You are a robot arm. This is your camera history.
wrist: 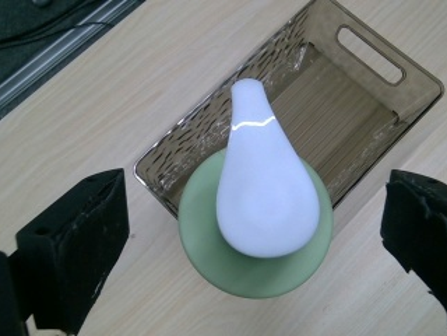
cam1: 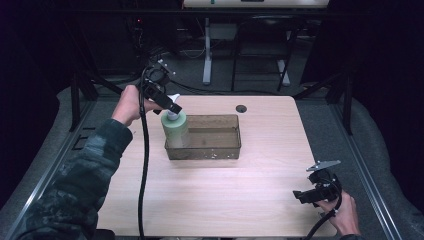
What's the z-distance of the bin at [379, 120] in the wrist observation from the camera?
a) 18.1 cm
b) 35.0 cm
b) 35.0 cm
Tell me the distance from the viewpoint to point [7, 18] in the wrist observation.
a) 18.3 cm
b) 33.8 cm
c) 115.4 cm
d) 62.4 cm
c) 115.4 cm
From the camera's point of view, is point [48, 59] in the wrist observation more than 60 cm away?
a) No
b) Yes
b) Yes
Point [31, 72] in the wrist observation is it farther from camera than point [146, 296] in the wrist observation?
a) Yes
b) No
a) Yes
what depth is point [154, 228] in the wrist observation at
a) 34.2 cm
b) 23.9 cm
a) 34.2 cm
